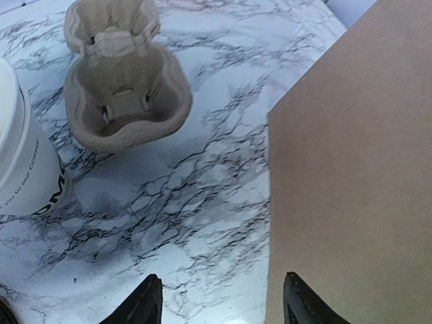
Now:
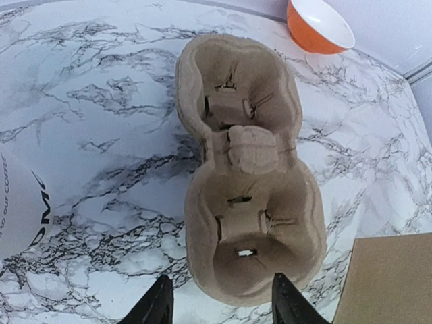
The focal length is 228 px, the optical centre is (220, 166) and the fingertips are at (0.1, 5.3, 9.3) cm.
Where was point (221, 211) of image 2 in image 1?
[108, 101]
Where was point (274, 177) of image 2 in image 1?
[140, 62]
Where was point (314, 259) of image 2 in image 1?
[180, 106]
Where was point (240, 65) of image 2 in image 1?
[115, 7]
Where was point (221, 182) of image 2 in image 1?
[99, 76]
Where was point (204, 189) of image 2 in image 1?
[76, 73]
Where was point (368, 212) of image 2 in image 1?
[278, 92]
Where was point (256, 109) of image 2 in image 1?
[133, 31]
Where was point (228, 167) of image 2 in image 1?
[96, 59]
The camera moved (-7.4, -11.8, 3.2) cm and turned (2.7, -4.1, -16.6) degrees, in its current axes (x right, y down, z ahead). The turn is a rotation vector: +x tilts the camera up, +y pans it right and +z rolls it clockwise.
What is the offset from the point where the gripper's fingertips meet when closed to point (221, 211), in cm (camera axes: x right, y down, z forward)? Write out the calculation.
Same point in image 1: (108, 101)
Lens distortion: too large to triangulate
Depth ~ 18.0 cm
Right of the camera = (x - centre x) * depth / focal length = (221 - 220) * 18.0 / 228 = 0.1 cm
Down from the camera = (y - centre y) * depth / focal length = (211 - 166) * 18.0 / 228 = 3.6 cm
Offset = (right, down, depth) - fingertips = (0.1, 3.6, 18.0) - (0.1, 5.3, 9.3) = (0.0, -1.7, 8.7) cm
Between the fingers? no
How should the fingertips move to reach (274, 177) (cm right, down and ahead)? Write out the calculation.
Same point in image 1: (140, 62)
Lens distortion: too large to triangulate
Depth ~ 16.9 cm
Right of the camera = (x - centre x) * depth / focal length = (274 - 220) * 16.9 / 228 = 4.0 cm
Down from the camera = (y - centre y) * depth / focal length = (177 - 166) * 16.9 / 228 = 0.8 cm
Offset = (right, down, depth) - fingertips = (4.0, 0.8, 16.9) - (0.1, 5.3, 9.3) = (3.9, -4.5, 7.6) cm
Between the fingers? no
